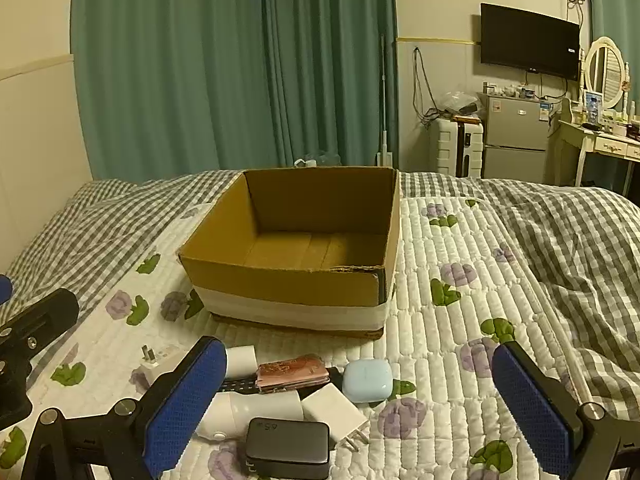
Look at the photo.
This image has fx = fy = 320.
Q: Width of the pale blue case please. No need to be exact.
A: ~0.05 meters.
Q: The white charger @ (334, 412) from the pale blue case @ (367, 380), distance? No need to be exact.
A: ~0.05 meters.
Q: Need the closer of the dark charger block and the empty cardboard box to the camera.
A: The dark charger block.
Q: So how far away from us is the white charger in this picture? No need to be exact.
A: ~0.26 meters.
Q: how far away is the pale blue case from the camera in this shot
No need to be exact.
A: ~0.29 meters.
